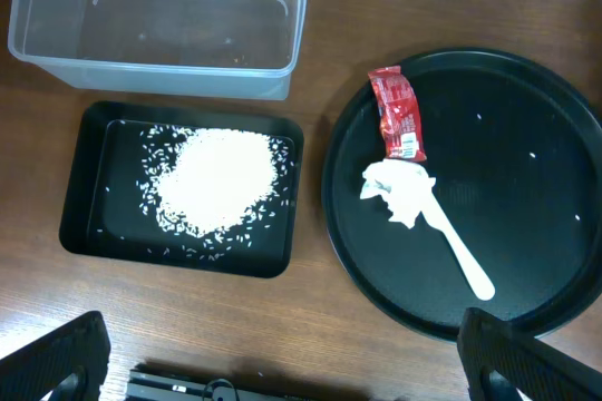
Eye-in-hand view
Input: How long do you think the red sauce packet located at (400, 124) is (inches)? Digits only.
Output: 4.7
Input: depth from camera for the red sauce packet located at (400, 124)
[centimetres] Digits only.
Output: 43.2
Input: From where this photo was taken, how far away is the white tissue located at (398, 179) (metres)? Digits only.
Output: 0.419
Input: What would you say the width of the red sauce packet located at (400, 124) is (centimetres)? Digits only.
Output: 4.6
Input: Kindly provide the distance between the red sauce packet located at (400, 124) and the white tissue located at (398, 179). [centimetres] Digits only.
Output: 6.9
